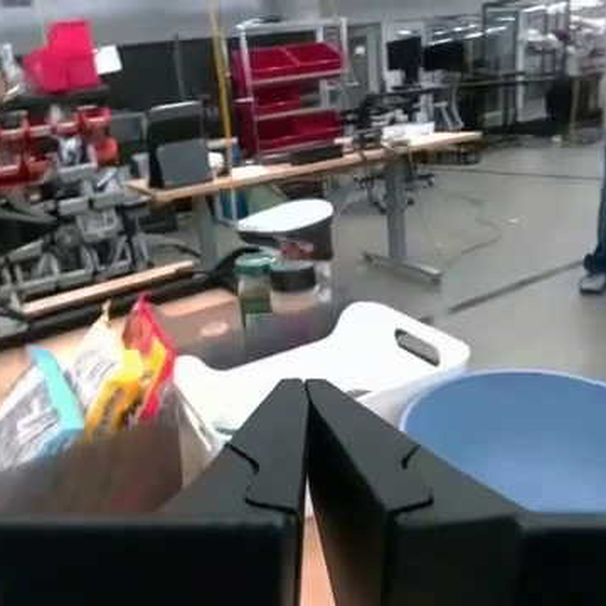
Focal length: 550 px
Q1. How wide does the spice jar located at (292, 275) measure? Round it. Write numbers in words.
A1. Four centimetres.

